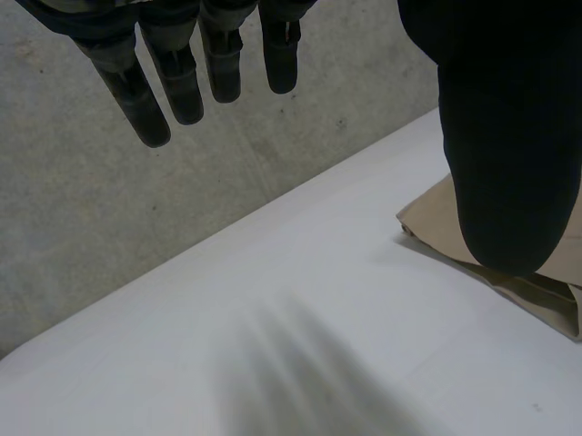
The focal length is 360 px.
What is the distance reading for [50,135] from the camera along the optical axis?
56.5cm

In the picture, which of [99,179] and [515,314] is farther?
[99,179]

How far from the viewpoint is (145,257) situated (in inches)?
25.05

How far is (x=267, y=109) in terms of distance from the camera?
27.07 inches

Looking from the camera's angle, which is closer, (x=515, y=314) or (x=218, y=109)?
(x=515, y=314)

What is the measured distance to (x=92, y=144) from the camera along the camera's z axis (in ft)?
1.928

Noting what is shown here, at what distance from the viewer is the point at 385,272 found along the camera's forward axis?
39.1 centimetres

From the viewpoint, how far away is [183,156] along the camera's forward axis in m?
0.641

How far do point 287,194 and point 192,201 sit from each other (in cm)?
18.2

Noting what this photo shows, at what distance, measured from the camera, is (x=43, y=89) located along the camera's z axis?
55.4cm

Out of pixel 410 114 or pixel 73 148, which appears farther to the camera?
pixel 410 114

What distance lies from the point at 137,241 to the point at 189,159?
17.2cm

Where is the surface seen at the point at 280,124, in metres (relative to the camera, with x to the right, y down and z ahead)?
(-0.022, -0.189, 0.700)

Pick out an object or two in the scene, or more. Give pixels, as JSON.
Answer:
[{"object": "shorts", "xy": [441, 220]}]

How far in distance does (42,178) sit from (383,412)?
1.964 feet

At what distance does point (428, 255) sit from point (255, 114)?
436 millimetres

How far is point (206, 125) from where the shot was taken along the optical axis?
0.651 m

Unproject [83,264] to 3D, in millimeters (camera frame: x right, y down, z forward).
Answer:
(-354, 74, 602)
